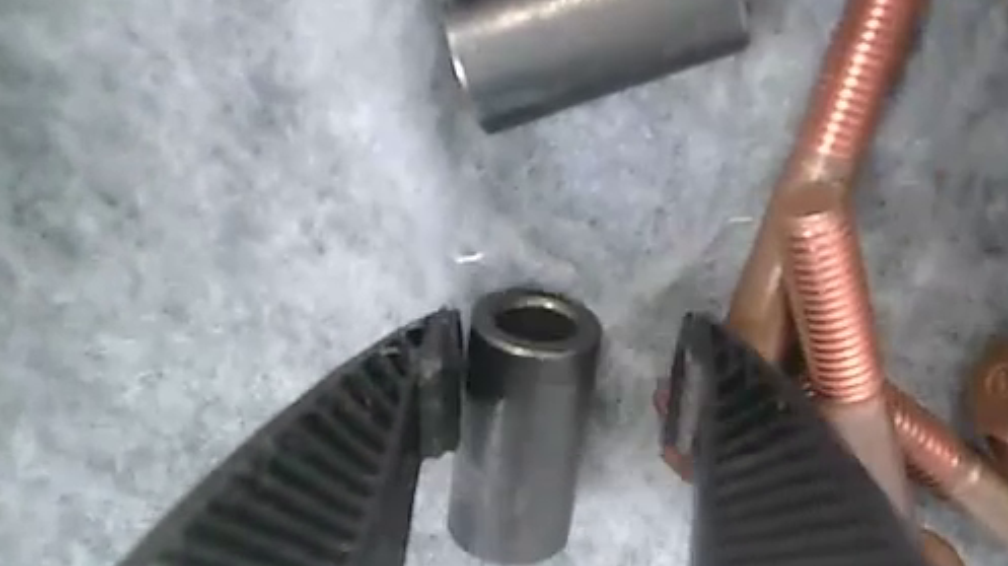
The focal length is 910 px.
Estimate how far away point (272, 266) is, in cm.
13.4
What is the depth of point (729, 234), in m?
0.13
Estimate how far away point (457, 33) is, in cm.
11.2
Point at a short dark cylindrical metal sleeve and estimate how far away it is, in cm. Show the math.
Pixel: (497, 524)
Edge pixels: (503, 563), (541, 292)
Size in the image = sqrt((541 - 503)^2 + (563 - 292)^2) = 274 px
Physical size ≈ 3.9 cm
Distance from the camera = focal length * physical size / size in the image = 910 * 3.9 / 274 = 13.0 cm
